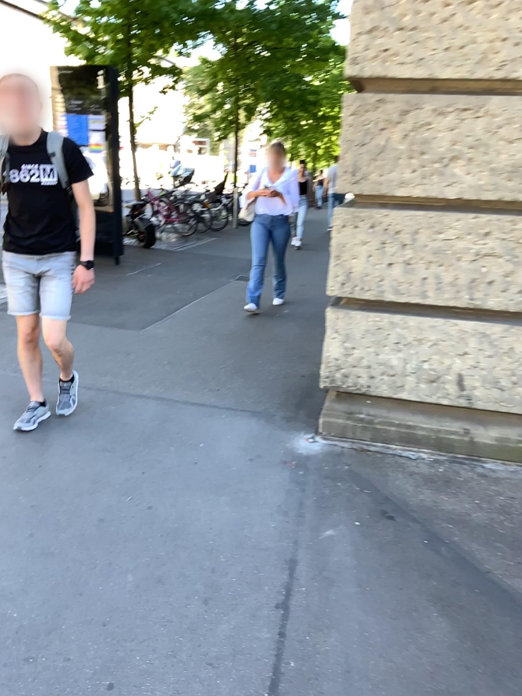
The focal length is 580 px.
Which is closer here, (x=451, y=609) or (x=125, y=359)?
(x=451, y=609)

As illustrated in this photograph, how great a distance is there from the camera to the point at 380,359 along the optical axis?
9.84 feet

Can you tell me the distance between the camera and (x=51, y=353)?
10.2 feet

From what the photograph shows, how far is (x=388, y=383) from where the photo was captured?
9.92ft

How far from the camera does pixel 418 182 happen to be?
271 centimetres

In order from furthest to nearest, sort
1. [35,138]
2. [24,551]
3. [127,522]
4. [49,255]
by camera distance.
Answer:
[49,255] > [35,138] > [127,522] > [24,551]

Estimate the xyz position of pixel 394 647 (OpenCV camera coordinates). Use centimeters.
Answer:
(41, 94, 181)

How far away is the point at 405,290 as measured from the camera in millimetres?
2879

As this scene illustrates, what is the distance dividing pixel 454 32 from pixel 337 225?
0.96 meters

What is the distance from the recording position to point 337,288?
2955mm

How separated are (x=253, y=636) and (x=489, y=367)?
175cm

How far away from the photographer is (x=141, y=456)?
9.41 feet

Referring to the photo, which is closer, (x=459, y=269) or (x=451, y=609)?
(x=451, y=609)

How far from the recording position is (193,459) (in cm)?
288

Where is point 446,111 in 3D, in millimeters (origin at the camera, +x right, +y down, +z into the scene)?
(824, -1052, 2615)

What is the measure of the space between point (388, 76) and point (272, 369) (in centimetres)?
216

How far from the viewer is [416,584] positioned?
6.85 feet

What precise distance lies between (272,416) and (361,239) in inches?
46.8

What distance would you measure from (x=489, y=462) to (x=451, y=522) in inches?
23.8

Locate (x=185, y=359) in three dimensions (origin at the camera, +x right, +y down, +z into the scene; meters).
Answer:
(-0.57, 0.10, 4.33)

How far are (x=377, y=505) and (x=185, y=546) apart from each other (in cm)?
89

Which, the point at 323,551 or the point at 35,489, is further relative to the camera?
the point at 35,489

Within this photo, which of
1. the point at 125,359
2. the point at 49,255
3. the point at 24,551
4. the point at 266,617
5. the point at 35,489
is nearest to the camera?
the point at 266,617
